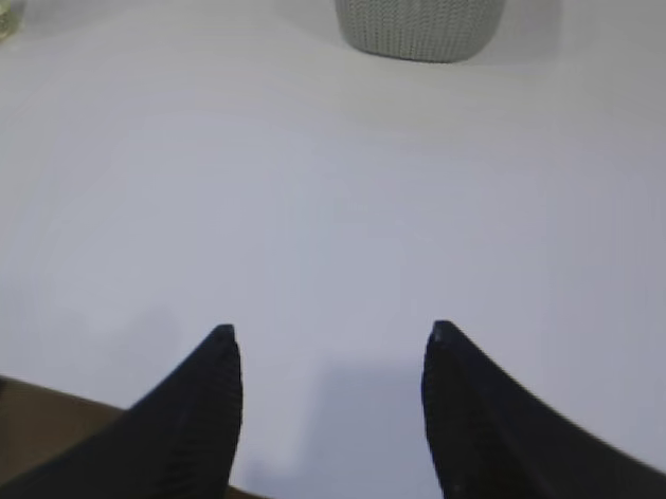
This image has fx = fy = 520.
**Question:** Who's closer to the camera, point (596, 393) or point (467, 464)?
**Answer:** Point (467, 464)

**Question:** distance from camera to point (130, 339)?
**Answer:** 0.344 m

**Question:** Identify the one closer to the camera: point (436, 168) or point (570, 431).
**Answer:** Point (570, 431)

